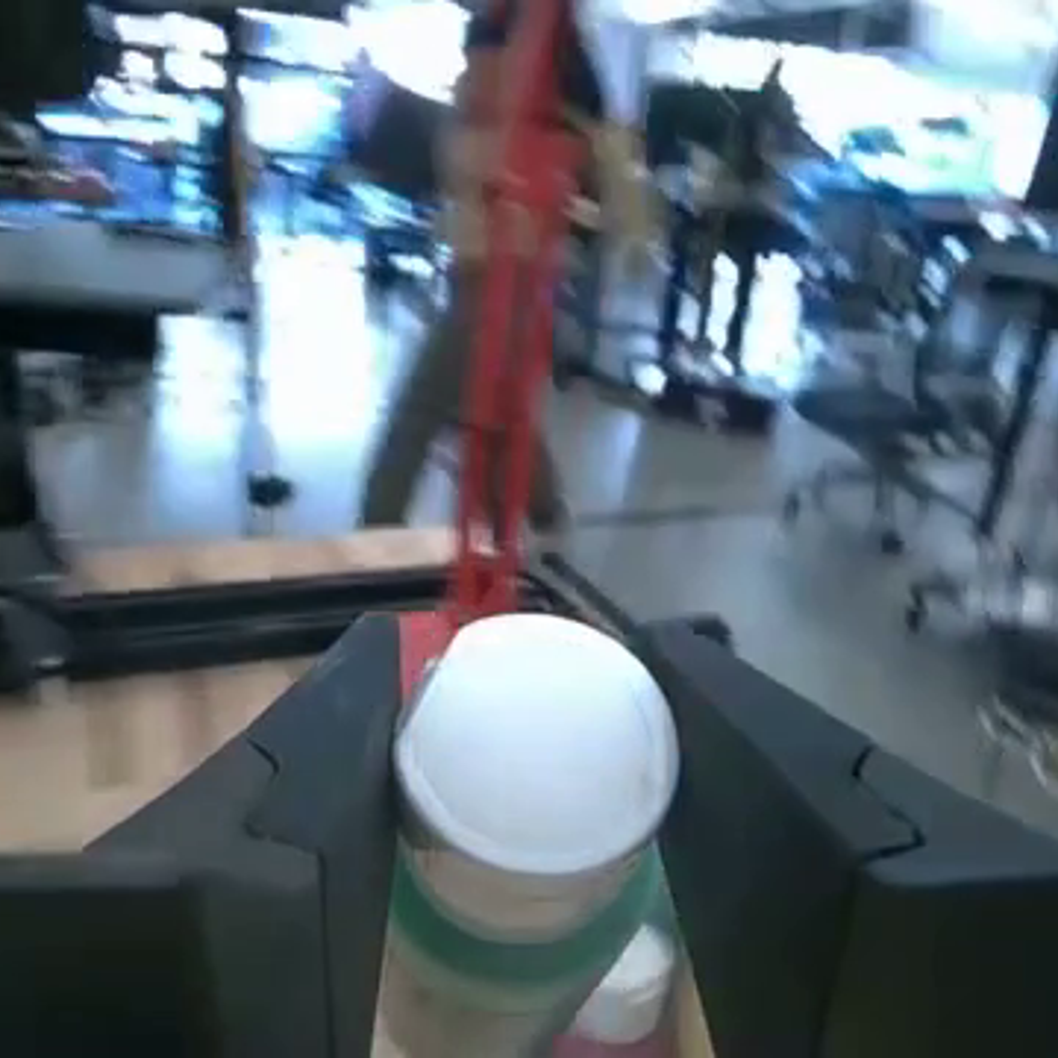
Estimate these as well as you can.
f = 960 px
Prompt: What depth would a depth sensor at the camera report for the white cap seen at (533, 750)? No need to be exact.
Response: It's 9 centimeters away.

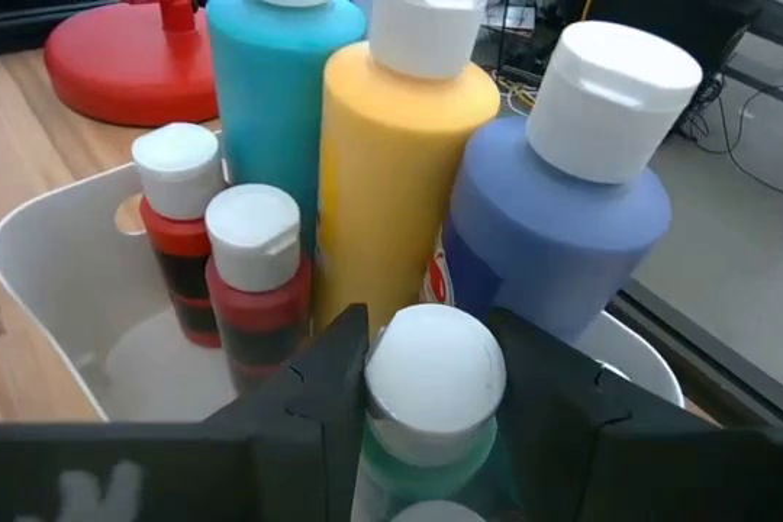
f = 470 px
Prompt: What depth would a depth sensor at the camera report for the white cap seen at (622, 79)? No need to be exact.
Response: It's 8 centimeters away.

